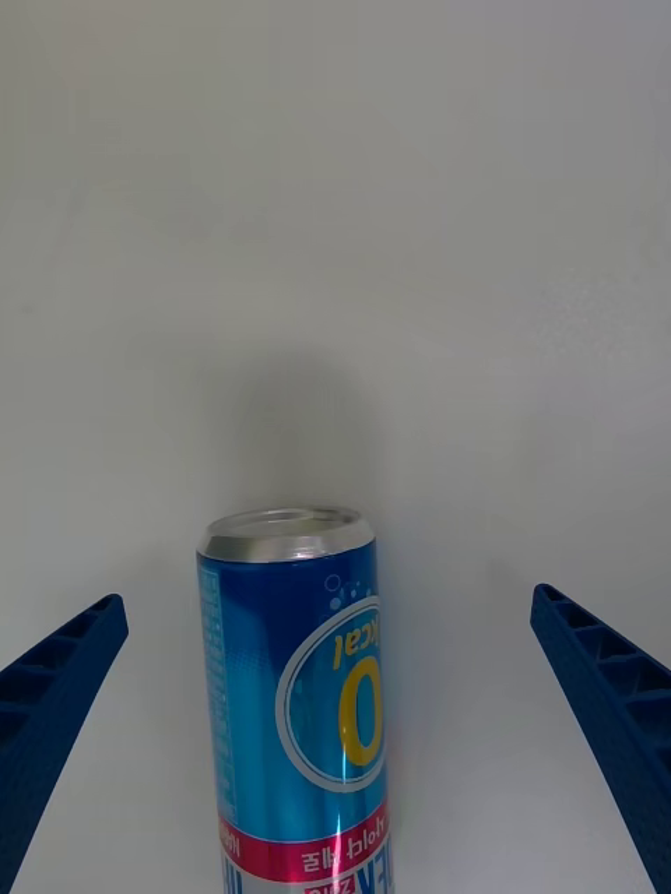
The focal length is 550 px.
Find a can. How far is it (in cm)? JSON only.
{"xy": [292, 625], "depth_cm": 13.9}
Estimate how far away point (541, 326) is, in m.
0.163
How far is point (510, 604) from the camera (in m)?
0.171
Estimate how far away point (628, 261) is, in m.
0.155
